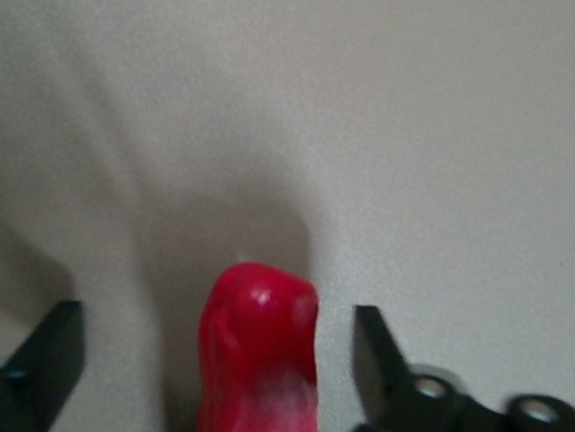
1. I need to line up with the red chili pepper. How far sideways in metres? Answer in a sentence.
The lateral shift required before the jaws line up with the red chili pepper is 0.012 m right.
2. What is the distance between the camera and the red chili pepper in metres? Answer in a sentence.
The camera is separated from the red chili pepper by 0.119 m.
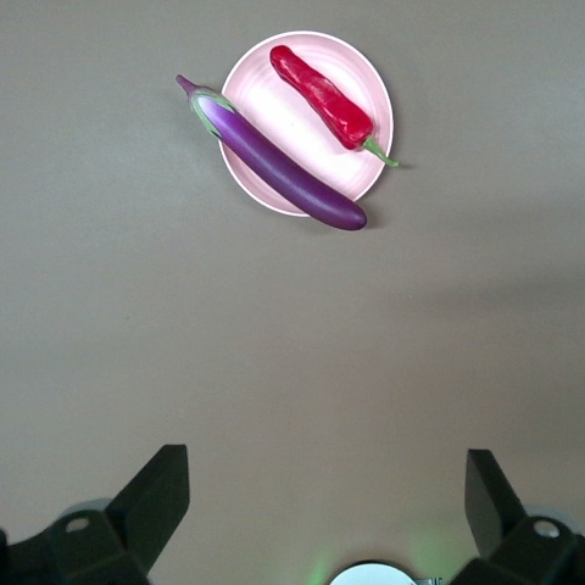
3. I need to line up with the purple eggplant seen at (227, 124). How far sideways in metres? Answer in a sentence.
The lateral shift required before the jaws line up with the purple eggplant is 0.126 m left.
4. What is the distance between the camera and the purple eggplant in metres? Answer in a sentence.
The camera is separated from the purple eggplant by 0.493 m.
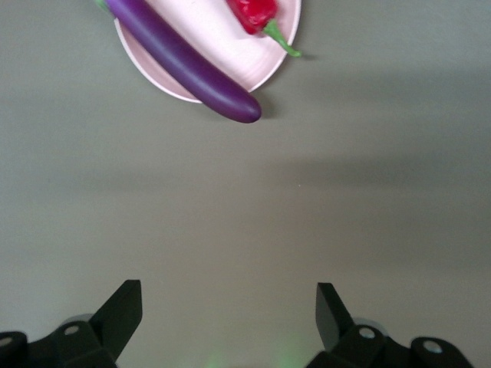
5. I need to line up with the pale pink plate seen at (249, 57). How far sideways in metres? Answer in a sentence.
The lateral shift required before the jaws line up with the pale pink plate is 0.012 m right.
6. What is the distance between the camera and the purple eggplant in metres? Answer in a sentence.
The camera is separated from the purple eggplant by 0.300 m.
